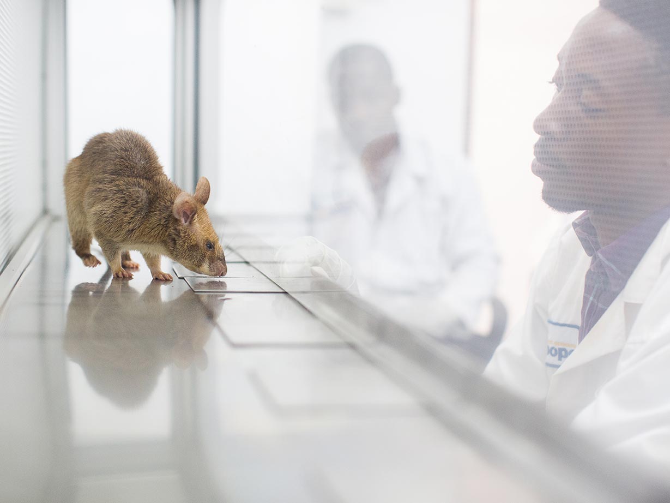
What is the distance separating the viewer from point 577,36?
0.77 m

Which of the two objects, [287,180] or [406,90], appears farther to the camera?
[287,180]

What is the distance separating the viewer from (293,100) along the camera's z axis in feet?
8.54

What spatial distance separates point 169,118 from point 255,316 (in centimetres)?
316

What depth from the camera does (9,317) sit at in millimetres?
1623

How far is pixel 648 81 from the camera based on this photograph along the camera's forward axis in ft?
2.27

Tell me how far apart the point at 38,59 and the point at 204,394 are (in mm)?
3638

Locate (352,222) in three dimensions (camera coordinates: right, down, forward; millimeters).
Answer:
(55, -89, 1982)

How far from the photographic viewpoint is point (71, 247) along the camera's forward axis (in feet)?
9.98

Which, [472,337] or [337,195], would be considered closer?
[472,337]

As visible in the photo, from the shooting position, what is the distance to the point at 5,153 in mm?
2680

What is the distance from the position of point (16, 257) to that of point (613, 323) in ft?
7.58

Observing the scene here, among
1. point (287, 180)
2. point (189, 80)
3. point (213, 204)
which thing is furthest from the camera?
point (189, 80)

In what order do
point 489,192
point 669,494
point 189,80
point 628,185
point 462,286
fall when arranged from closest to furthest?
point 669,494, point 628,185, point 489,192, point 462,286, point 189,80

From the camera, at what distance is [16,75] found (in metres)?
3.08

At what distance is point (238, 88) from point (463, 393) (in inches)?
113

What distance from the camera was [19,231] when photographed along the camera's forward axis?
2.99m

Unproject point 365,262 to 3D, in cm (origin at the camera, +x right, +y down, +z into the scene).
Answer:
(8, 3, 179)

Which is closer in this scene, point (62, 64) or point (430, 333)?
point (430, 333)

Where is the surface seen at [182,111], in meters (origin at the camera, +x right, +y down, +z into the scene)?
(-1.04, -0.96, 4.41)

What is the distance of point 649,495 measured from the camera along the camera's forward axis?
0.62 metres

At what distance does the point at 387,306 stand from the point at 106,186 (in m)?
1.21

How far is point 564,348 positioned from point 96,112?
4.26 m
